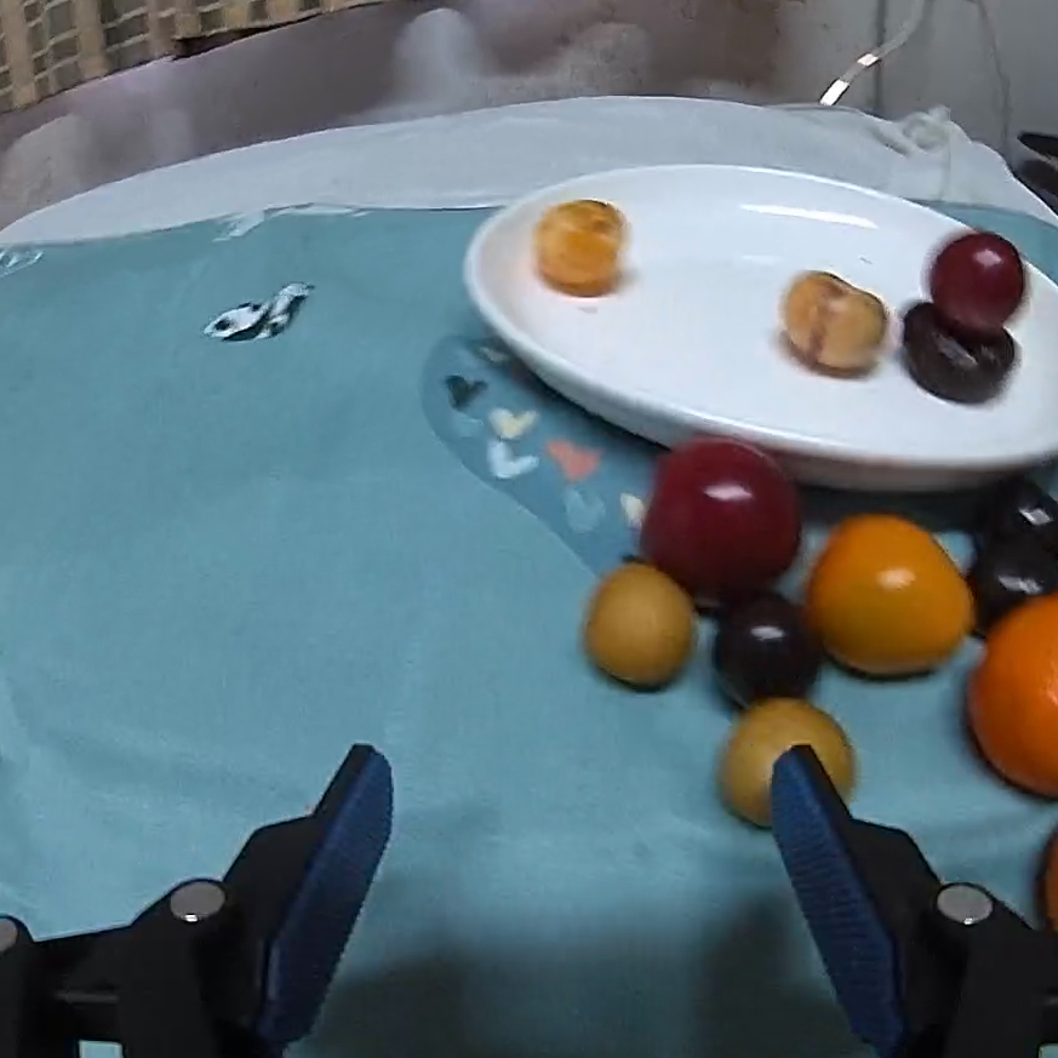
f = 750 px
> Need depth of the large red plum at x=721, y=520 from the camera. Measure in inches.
6.6 inches.
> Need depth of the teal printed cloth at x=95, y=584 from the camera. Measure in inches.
7.5 inches.
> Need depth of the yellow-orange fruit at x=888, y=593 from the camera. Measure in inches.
6.3 inches.
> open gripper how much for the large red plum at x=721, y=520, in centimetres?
Probably around 3.8 centimetres.
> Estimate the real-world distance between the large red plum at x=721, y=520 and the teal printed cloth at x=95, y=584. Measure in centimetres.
Just about 18.0 centimetres.
